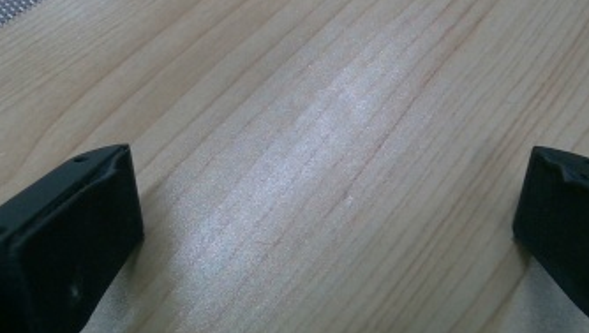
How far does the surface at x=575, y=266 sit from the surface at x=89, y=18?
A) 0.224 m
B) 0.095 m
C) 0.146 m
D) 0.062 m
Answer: C) 0.146 m
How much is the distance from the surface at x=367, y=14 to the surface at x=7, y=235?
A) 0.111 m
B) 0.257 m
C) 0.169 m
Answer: A) 0.111 m
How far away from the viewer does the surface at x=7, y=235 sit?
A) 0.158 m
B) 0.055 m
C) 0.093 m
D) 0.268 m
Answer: B) 0.055 m
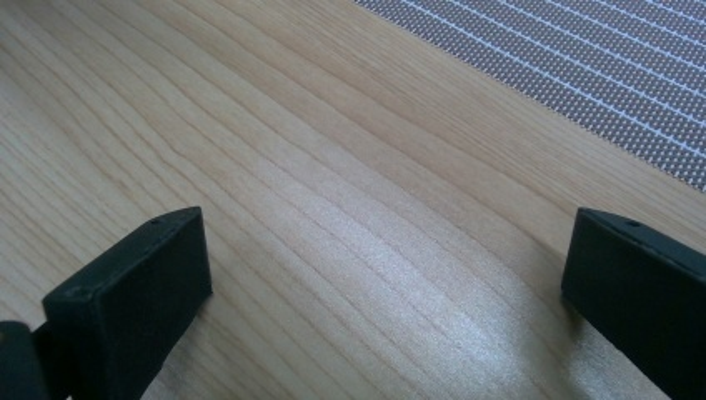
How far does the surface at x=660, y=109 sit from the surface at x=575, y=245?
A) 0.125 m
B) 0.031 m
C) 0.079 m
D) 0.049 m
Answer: C) 0.079 m
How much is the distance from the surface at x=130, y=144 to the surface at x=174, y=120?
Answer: 0.015 m
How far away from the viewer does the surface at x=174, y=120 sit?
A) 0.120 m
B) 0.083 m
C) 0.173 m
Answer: A) 0.120 m
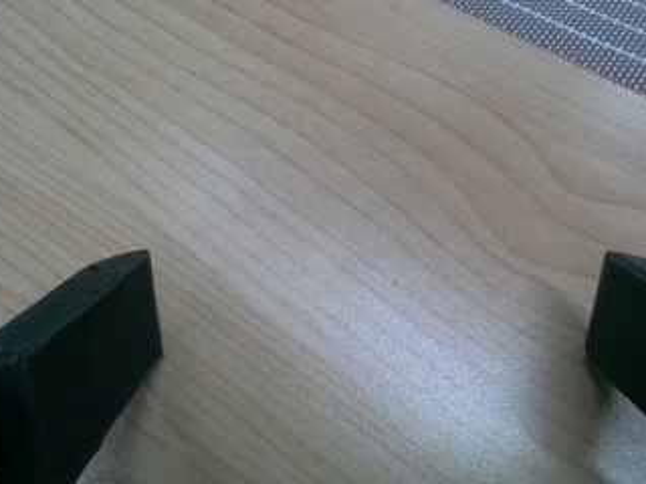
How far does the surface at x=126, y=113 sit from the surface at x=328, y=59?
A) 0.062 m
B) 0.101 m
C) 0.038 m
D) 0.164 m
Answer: A) 0.062 m
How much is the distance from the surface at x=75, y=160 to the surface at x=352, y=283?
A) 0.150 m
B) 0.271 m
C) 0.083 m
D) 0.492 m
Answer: C) 0.083 m
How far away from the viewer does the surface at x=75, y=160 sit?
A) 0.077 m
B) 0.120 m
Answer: B) 0.120 m
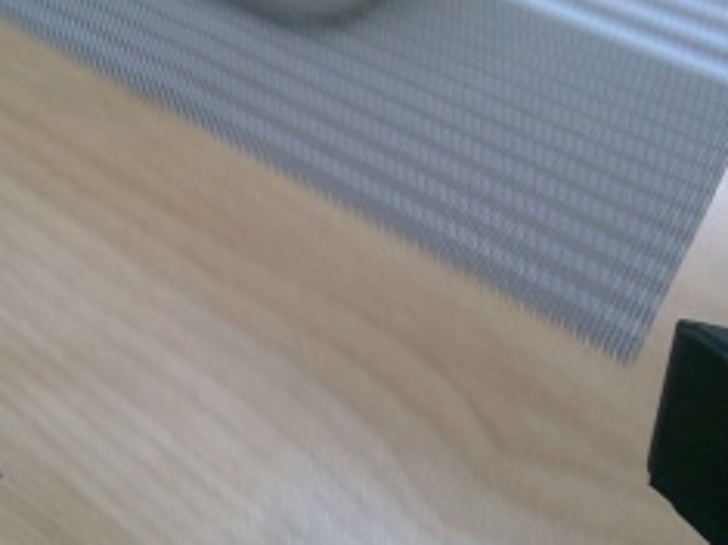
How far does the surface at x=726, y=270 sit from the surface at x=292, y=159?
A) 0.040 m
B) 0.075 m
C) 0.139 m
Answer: C) 0.139 m
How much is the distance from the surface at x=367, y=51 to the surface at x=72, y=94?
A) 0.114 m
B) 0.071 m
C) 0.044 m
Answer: A) 0.114 m
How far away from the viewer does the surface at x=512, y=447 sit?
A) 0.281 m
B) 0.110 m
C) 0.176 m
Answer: C) 0.176 m
